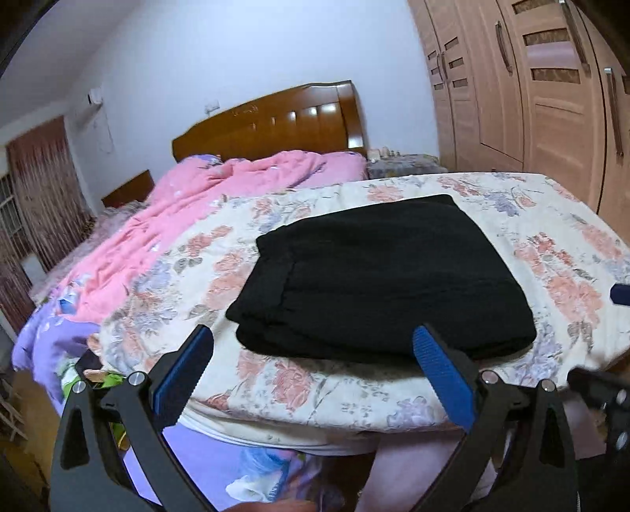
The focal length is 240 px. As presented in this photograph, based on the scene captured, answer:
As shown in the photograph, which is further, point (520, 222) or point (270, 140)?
point (270, 140)

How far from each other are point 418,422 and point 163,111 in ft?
9.508

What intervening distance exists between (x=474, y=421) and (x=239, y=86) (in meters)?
2.311

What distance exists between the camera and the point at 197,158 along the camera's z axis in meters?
1.708

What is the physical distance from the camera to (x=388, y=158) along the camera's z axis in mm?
1668

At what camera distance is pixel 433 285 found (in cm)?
19.4

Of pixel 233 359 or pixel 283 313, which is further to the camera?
pixel 233 359

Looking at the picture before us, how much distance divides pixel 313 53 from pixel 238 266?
1.877 metres

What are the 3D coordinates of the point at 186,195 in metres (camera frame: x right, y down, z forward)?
(-0.729, -0.370, 1.219)

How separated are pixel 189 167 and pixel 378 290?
73.11 inches

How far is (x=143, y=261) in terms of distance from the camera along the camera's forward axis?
0.651 metres

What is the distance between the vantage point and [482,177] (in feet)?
1.661

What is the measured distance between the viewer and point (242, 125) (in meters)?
1.728

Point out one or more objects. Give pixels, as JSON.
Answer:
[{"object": "cream floral quilt", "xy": [551, 243]}]

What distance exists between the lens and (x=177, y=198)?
47.07 inches

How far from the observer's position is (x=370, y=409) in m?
0.179

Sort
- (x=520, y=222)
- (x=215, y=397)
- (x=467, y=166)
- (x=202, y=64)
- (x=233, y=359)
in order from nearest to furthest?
1. (x=215, y=397)
2. (x=233, y=359)
3. (x=520, y=222)
4. (x=467, y=166)
5. (x=202, y=64)

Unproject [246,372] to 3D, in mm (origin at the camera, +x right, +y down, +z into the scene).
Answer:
(-75, 123, 239)
